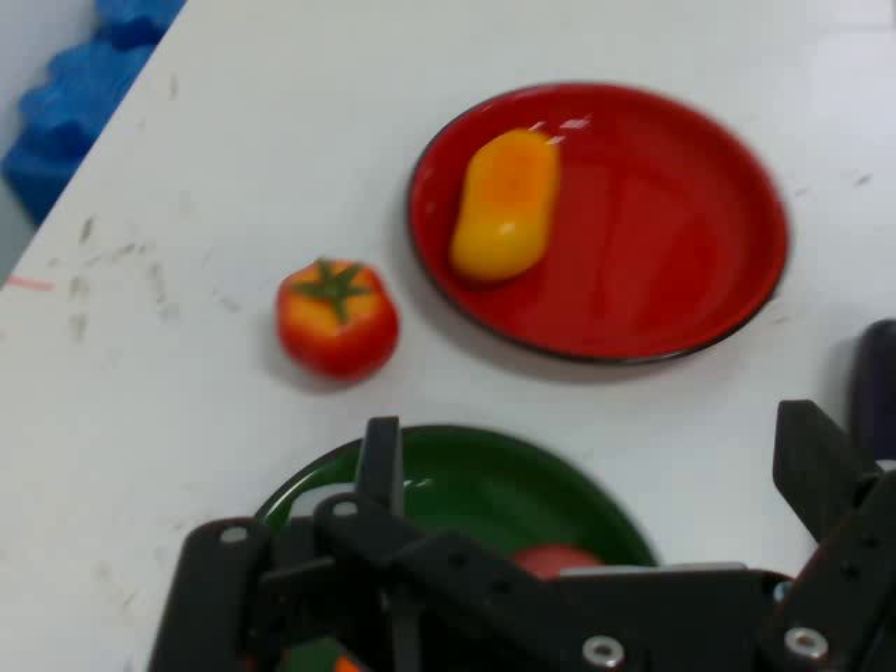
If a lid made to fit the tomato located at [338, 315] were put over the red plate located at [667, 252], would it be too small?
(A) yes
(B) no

(A) yes

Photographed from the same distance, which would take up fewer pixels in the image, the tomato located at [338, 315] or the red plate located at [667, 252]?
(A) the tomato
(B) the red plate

(A) the tomato

